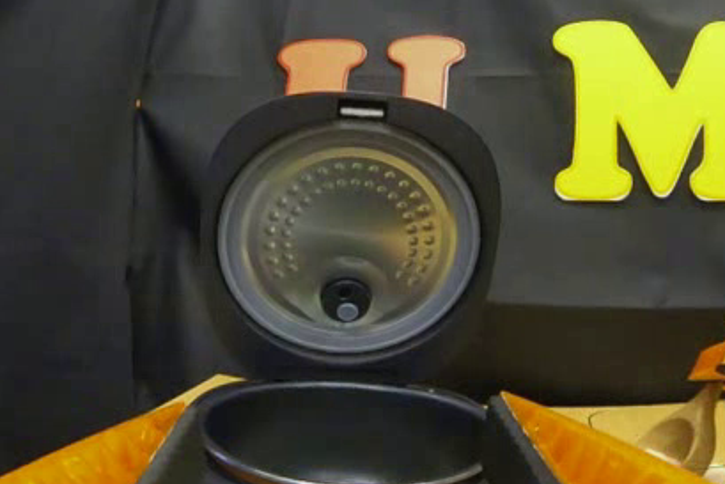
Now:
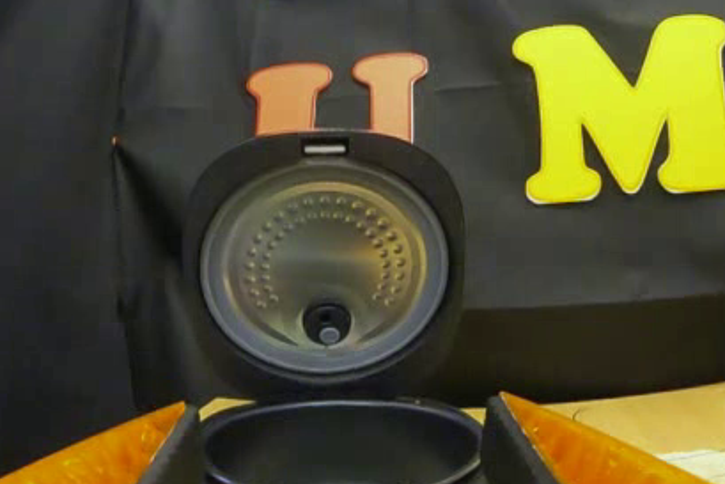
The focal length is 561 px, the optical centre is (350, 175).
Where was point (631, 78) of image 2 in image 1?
[671, 80]
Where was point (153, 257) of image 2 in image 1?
[167, 224]
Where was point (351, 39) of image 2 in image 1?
[389, 19]
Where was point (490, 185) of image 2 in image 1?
[518, 176]
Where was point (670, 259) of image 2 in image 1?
[695, 268]
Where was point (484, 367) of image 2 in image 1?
[498, 364]
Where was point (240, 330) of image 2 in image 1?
[253, 301]
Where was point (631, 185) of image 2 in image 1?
[663, 188]
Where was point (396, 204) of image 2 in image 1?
[430, 177]
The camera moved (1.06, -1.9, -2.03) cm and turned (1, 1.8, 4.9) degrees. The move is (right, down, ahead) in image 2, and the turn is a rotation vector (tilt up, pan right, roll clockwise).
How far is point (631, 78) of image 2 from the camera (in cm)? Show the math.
Same point in image 1: (671, 80)
Lens distortion: too large to triangulate
Depth ≈ 70.7 cm
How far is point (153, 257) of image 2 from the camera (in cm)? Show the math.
Same point in image 1: (167, 224)
Lens distortion: too large to triangulate
Depth ≈ 97.7 cm
